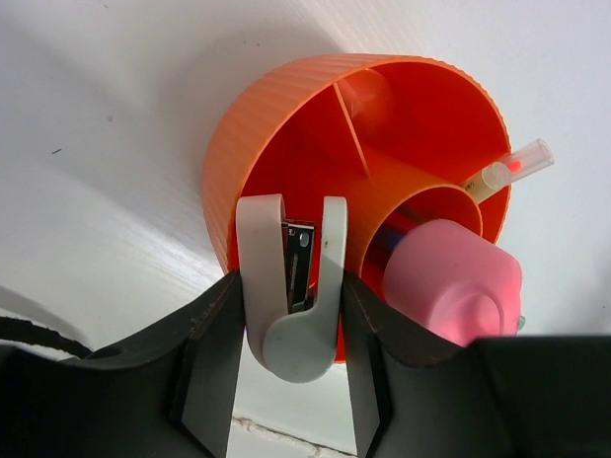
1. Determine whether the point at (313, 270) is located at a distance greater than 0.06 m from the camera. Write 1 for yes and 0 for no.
1
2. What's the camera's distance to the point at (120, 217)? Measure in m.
0.216 m
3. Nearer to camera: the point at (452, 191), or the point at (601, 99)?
the point at (452, 191)
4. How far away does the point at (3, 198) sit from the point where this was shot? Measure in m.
0.190 m
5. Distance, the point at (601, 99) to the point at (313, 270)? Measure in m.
0.366 m
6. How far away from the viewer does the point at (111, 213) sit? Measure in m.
0.213 m
